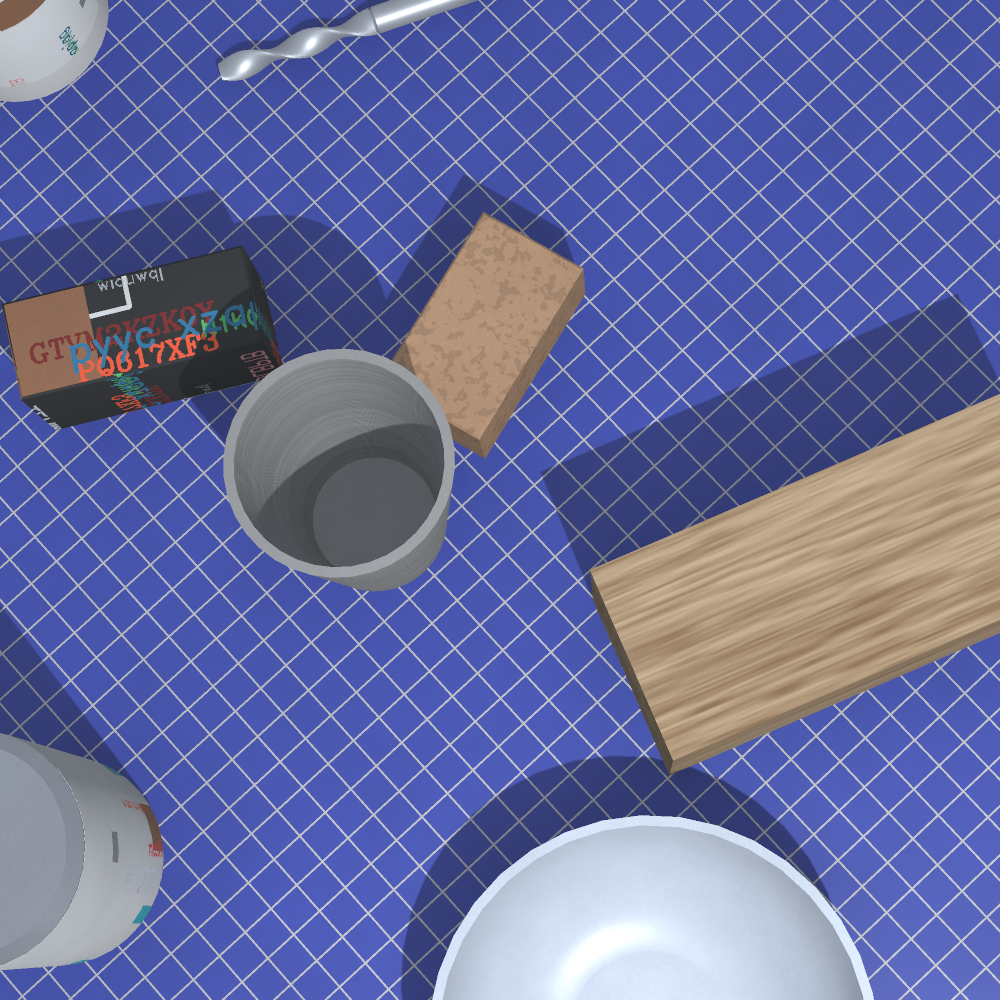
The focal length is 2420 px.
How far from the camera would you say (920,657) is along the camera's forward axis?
0.721m

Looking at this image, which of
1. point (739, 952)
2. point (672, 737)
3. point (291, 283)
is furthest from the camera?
point (291, 283)

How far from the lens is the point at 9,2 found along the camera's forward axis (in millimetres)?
749

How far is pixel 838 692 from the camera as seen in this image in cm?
71.9

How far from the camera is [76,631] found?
791 mm

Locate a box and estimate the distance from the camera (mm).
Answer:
[142,338], 757 mm

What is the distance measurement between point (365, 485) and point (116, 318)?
98 mm

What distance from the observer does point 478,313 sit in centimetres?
76.8

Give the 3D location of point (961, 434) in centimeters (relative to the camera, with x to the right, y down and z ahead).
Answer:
(13.6, -1.9, 71.3)

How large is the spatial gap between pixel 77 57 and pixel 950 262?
299mm

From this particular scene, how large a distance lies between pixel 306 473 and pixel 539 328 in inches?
3.43

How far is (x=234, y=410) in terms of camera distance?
31.54 inches

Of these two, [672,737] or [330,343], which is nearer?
[672,737]

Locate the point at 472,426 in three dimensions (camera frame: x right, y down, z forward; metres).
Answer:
(-0.009, -0.023, 0.762)

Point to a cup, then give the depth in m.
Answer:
(342,469), 0.792 m

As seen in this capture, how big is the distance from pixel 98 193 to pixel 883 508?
0.289m

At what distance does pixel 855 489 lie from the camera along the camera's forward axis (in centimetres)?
71.2

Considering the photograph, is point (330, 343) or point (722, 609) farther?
point (330, 343)

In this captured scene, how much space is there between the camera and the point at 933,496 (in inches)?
27.98
